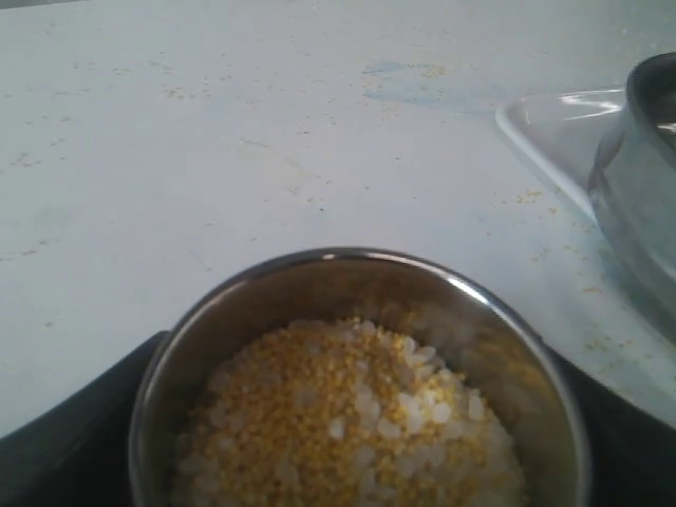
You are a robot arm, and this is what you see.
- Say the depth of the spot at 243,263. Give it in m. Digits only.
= 0.198
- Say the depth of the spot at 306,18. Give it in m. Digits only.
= 0.393
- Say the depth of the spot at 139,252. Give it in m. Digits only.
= 0.197
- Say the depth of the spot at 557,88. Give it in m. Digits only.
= 0.347
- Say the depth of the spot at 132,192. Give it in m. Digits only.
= 0.223
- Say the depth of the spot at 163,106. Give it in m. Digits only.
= 0.279
